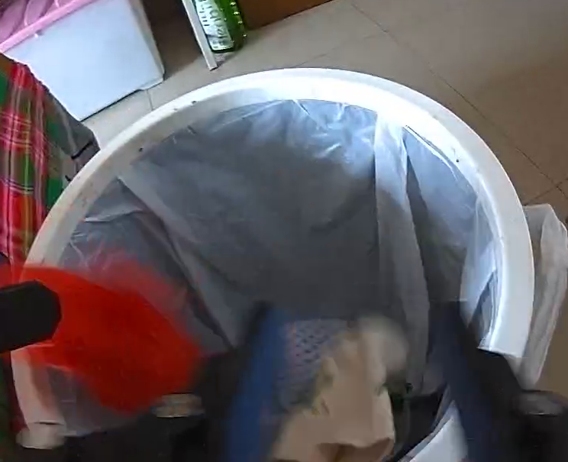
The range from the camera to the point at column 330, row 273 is 33.5 cm.
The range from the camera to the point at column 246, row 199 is 30.7 cm.
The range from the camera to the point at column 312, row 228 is 31.9 cm.
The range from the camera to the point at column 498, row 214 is 17.3 cm.
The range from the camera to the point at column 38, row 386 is 18.6 cm.
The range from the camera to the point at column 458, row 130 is 20.1 cm.
